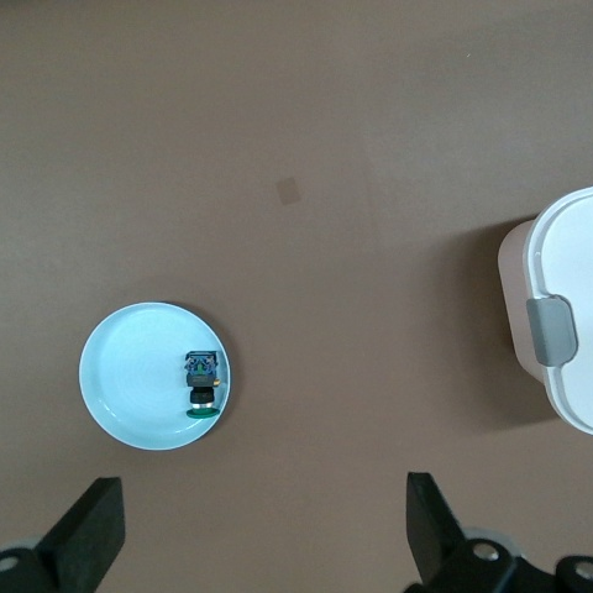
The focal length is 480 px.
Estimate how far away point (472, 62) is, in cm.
55.7
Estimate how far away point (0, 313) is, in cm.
59.2
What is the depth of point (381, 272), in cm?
58.3
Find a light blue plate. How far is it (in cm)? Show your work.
Pixel: (134, 376)
Edges: (155, 303), (155, 449)
Span in pixels = 449 - 303 = 146 px
Real span: about 18.1 cm
Distance = focal length * real span / span in pixels = 480 * 18.1 / 146 = 59.5 cm
